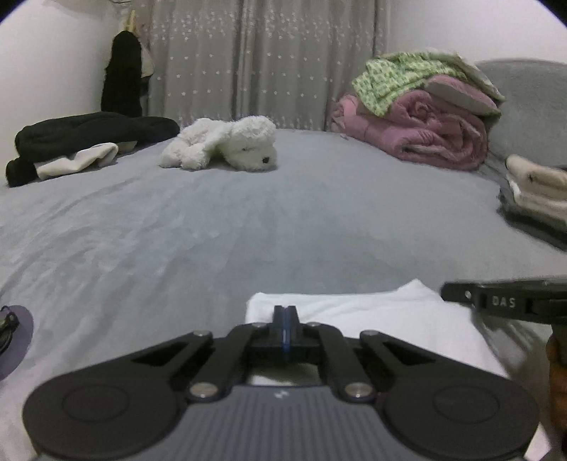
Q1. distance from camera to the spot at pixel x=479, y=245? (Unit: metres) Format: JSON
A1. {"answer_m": 0.315}

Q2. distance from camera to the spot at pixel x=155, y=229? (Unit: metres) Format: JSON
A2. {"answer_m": 0.280}

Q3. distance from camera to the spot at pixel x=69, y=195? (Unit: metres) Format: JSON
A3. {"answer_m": 0.370}

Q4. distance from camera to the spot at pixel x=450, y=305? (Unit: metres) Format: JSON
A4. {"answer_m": 0.191}

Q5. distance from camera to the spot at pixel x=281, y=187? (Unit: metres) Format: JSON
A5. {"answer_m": 0.444}

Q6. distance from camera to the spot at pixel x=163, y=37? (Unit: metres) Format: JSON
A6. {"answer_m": 1.657}

